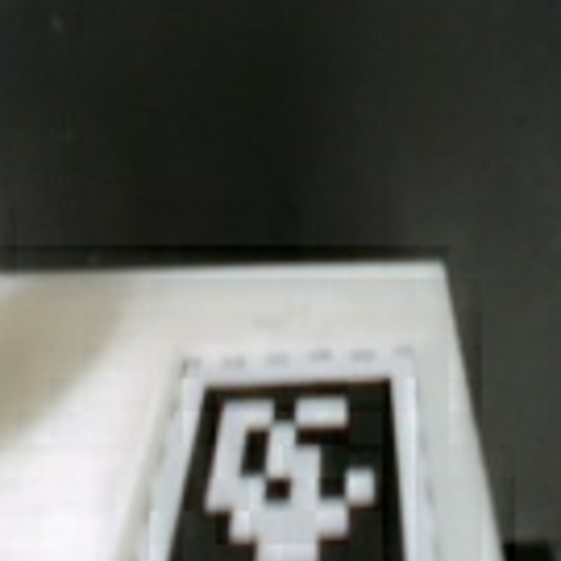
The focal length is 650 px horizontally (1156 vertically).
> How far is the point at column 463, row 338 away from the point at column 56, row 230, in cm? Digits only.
8.7
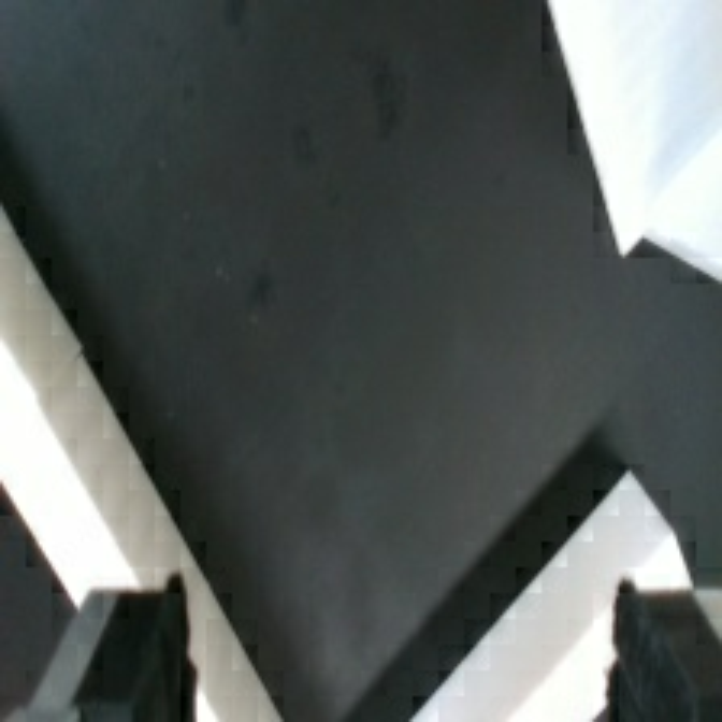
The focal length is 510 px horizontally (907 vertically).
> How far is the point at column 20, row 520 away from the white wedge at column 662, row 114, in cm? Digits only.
25.4
